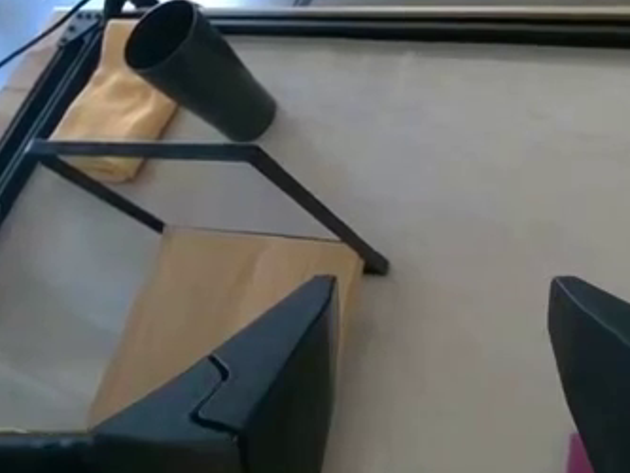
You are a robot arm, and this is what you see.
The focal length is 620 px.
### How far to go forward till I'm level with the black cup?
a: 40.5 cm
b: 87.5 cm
a

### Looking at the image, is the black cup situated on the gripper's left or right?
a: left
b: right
a

